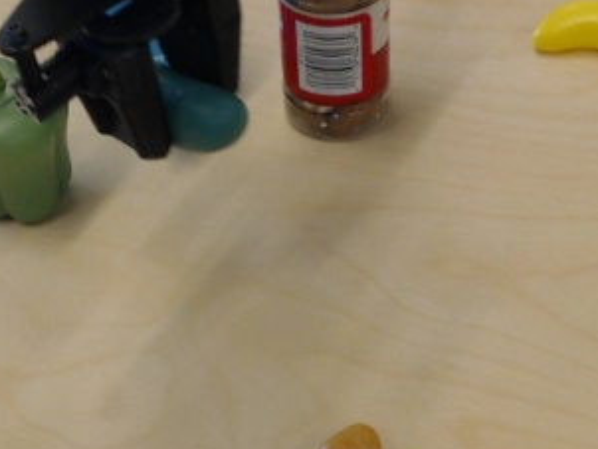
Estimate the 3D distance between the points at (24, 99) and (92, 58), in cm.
2.3
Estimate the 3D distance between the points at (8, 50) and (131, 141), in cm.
6.0
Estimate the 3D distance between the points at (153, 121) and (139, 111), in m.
0.009
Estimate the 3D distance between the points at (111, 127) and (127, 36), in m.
0.046
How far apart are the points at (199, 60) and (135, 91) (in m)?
0.044
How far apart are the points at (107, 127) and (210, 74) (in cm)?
3.9
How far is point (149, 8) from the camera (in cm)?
36.8
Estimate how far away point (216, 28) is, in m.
0.381
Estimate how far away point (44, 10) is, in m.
0.342
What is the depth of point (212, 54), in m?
0.393
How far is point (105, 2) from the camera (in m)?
0.342
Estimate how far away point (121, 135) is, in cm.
39.7
